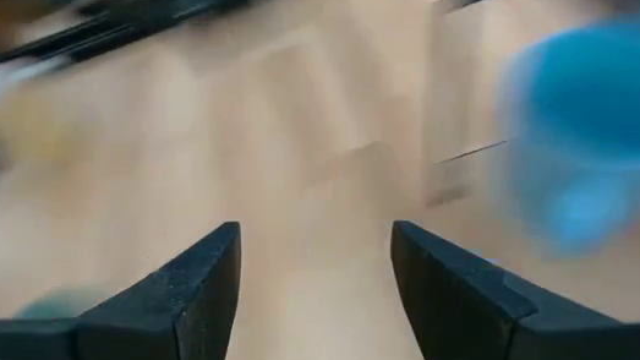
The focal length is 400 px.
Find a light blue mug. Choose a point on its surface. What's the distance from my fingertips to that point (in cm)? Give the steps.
Where the fingertips would meet: pixel (323, 235), depth ≈ 10.9 cm
Light blue mug: pixel (589, 103), depth ≈ 21.3 cm
Ahead = object depth - fingertip depth = 21.3 - 10.9 = 10.4 cm
Right of the fingertips ≈ 15.6 cm
Down from the fingertips ≈ -5.4 cm
Straight-line distance = √(ahead² + right² + down²) = √(10.4² + 15.6² + (-5.4)²) = 19.5 cm
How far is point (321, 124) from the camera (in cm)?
39.9
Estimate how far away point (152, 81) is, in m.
0.507
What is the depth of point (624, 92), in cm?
19.9
